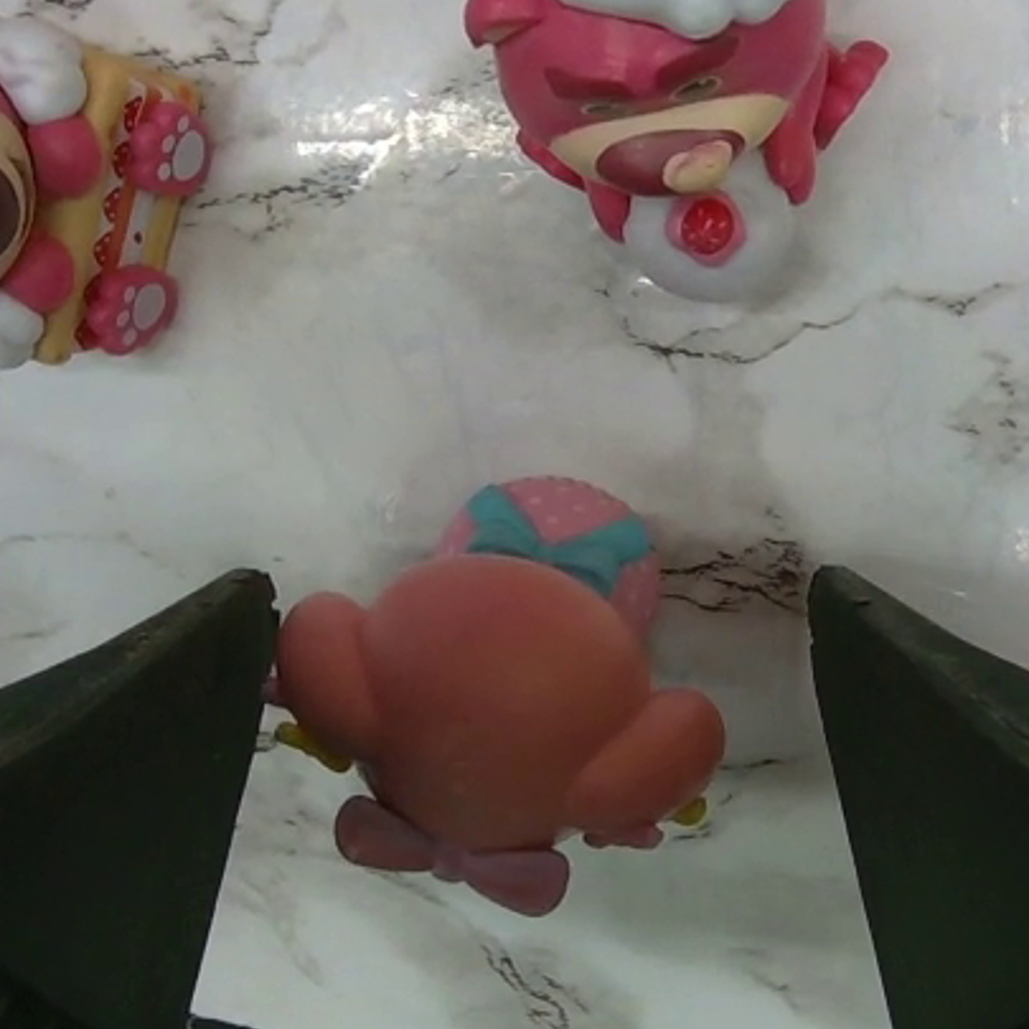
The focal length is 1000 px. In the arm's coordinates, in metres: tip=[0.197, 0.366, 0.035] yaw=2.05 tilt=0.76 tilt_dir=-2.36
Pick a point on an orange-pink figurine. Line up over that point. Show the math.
Orange-pink figurine: at (499, 727)
Spot straight below the gripper: (537, 597)
Error right in the image: about 0.005 m, after correcting for the viewing angle (in raw pixels, the point is left of the landing spot)
Error up in the image: about -0.007 m
Image right, in the arm's axes = (cos(yaw), sin(yaw)) = (cos(2.05), sin(2.05)) = (-0.461, 0.887)
Image up, in the arm's axes = (-sin(yaw), cos(yaw)) = (-0.887, -0.461)
Move = error right * image right + error up * image up = 0.005 * (-0.461, 0.887) + (-0.007) * (-0.887, -0.461) = (0.004, 0.008) m
Target = tip + move = (0.197, 0.366) + (0.004, 0.008) = (0.201, 0.374) m
Distance to move = sqrt(0.004^2 + 0.008^2) = 0.009 m
Already lined up (within 0.02 m)? 0.009 < 0.02, so yes
